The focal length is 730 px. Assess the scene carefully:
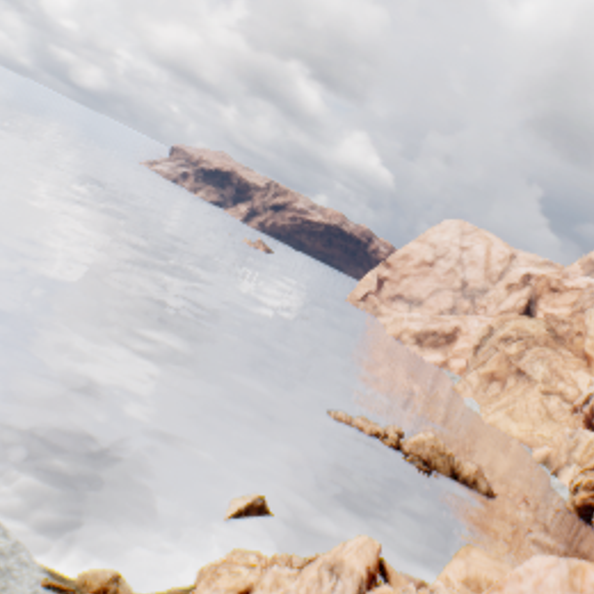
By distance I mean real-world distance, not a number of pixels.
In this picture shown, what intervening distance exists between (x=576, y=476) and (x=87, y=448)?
5663cm

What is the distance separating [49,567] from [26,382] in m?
17.7

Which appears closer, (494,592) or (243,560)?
(494,592)

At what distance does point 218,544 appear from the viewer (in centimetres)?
4175

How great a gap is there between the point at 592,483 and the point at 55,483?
194 ft

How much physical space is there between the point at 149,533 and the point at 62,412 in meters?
11.5

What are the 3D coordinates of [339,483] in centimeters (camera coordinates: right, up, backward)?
(363, -1283, -5783)

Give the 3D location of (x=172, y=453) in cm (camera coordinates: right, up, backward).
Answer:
(-717, -886, -4960)

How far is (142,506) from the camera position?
41999mm

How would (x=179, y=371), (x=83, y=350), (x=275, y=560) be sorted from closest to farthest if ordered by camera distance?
(x=275, y=560), (x=83, y=350), (x=179, y=371)

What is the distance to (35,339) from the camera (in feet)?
187

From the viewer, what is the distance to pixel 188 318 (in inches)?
3266

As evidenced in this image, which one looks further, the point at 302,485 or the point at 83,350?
the point at 83,350

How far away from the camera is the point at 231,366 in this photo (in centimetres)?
7344

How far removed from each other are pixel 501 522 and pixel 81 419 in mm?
37756

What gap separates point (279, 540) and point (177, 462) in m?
8.00

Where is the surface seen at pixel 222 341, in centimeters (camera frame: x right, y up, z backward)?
(-711, -367, -8070)

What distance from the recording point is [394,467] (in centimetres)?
6746

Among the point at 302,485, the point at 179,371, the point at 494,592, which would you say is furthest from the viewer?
the point at 179,371

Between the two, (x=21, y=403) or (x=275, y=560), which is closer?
(x=275, y=560)

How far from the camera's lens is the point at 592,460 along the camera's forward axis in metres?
81.8

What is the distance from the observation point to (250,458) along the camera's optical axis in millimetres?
54505

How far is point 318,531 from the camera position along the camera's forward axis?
48.7 m
